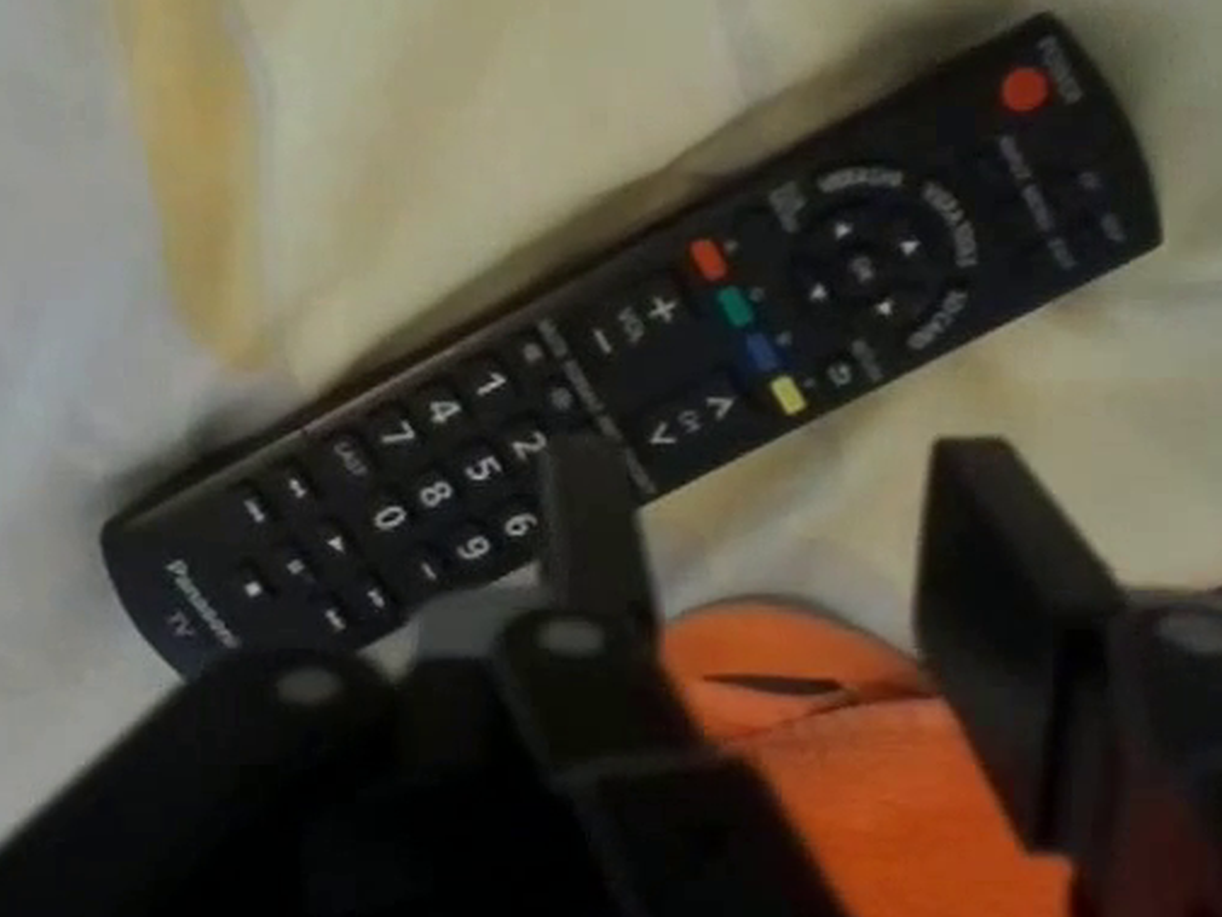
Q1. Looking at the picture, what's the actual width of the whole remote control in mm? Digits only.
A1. 49

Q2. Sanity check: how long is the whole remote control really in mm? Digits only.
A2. 212

